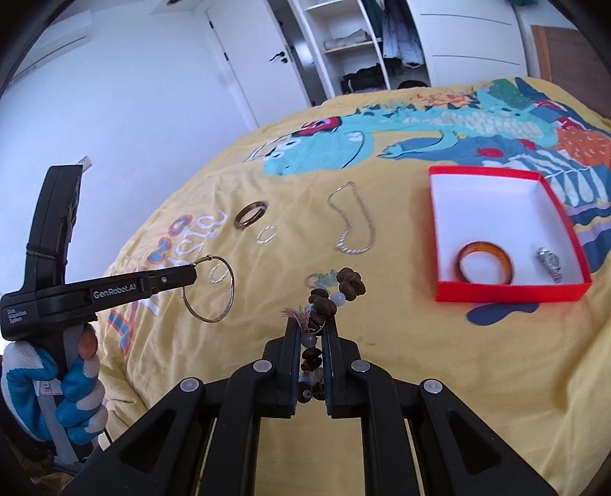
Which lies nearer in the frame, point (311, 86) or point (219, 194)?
point (219, 194)

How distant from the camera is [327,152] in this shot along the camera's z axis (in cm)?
55.8

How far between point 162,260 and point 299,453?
18.62 inches

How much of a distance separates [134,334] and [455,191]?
0.59m

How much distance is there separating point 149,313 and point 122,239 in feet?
4.54

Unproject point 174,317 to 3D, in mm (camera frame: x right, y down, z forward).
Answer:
(-215, 90, 319)

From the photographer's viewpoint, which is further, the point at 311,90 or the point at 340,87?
the point at 311,90

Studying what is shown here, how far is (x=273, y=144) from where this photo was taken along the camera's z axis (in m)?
0.79

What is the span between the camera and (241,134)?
7.149ft

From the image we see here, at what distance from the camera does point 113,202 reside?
114.6 centimetres

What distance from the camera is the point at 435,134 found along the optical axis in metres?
0.45

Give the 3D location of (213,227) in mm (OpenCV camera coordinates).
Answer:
(-212, -70, 476)

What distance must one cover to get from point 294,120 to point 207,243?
34.02 inches

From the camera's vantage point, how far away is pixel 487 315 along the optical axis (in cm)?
18.0

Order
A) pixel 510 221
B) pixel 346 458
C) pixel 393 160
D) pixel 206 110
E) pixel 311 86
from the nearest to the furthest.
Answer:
1. pixel 346 458
2. pixel 510 221
3. pixel 393 160
4. pixel 311 86
5. pixel 206 110

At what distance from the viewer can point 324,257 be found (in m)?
0.32

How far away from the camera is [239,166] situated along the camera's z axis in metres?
0.72
